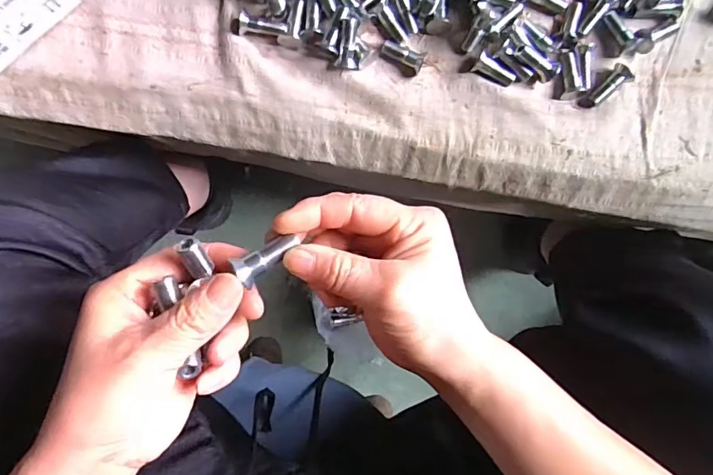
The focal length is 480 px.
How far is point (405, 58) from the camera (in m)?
0.37
